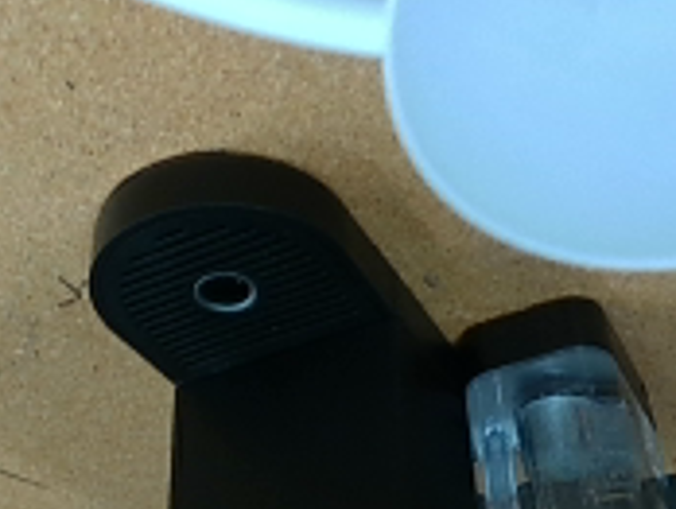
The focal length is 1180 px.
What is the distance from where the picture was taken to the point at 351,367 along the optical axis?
0.535 m

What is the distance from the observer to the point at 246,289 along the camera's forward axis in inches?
20.80

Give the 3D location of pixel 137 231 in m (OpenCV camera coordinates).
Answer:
(-0.082, -0.009, 0.492)

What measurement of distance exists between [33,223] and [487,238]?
0.672 feet

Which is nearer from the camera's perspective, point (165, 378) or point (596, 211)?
point (596, 211)

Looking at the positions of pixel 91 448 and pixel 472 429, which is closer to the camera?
pixel 472 429

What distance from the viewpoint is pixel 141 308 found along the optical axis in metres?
0.532

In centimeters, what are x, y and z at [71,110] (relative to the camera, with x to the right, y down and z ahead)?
(-10.5, -5.7, 48.1)

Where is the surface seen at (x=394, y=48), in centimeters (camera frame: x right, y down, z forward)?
(0.6, -2.2, 12.7)

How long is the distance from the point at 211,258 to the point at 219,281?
19 mm

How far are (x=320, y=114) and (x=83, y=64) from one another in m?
0.094

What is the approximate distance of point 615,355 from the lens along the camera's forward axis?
1.903 ft

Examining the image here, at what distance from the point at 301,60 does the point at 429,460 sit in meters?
0.183

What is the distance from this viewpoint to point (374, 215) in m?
0.534

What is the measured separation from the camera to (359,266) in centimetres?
51.8

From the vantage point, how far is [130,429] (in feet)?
2.193

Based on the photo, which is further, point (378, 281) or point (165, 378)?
point (165, 378)

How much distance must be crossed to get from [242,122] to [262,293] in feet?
0.267

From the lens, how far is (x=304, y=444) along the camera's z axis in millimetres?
521

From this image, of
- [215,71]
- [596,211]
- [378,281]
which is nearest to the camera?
[596,211]

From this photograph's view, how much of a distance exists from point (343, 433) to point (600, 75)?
0.360 metres

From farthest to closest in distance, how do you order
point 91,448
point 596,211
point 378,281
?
point 91,448
point 378,281
point 596,211

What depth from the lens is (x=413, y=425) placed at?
1.697 feet
